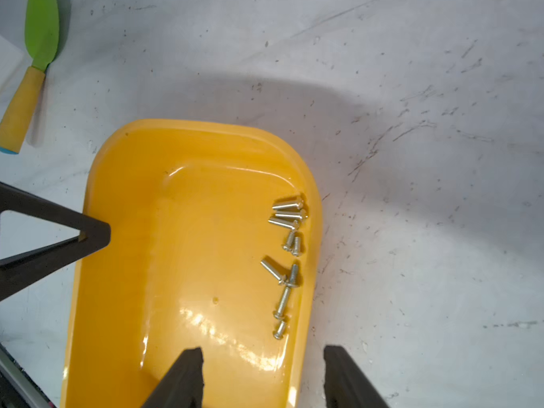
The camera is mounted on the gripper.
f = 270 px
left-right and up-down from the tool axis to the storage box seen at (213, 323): Left: 4.2 cm, then down: 9.8 cm
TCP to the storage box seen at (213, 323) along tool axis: 10.6 cm
